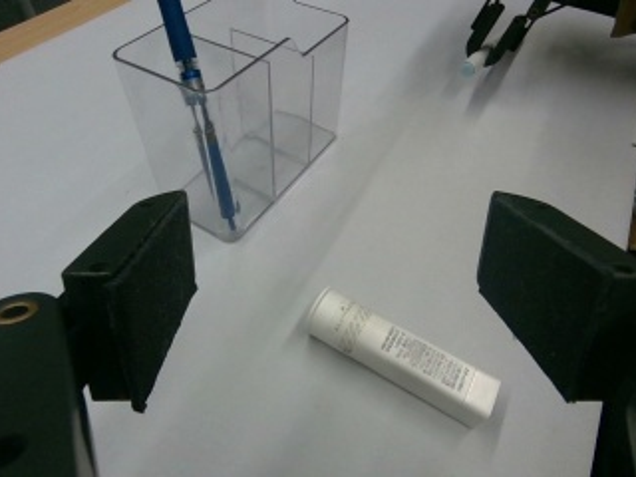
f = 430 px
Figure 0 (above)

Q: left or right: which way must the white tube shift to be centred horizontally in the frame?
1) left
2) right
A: 1)
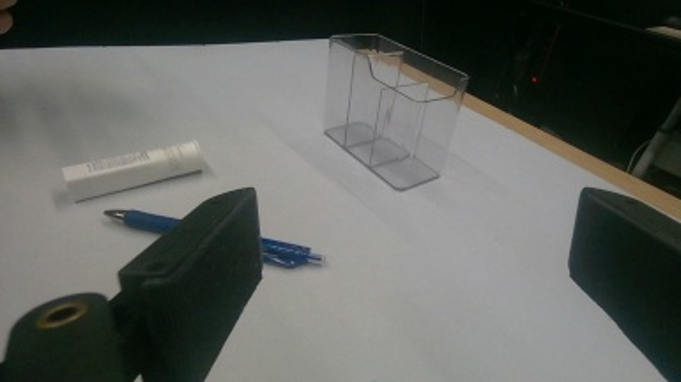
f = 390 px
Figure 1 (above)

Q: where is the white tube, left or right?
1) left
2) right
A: 1)
